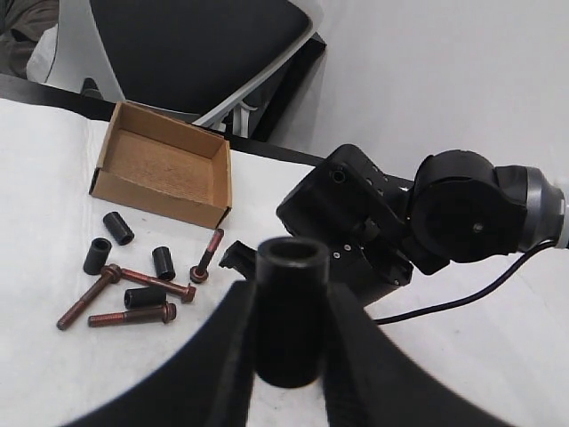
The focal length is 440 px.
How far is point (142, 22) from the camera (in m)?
0.728
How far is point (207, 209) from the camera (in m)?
0.509
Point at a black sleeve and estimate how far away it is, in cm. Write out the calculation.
Pixel: (290, 320)
Endpoints: (284, 388), (294, 238)
Apparent size = sqrt((294 - 284)^2 + (388 - 238)^2) = 150 px
Actual size: about 3.7 cm
Distance from the camera = focal length * actual size / apparent size = 440 * 3.7 / 150 = 10.9 cm
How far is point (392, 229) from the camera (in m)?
0.315
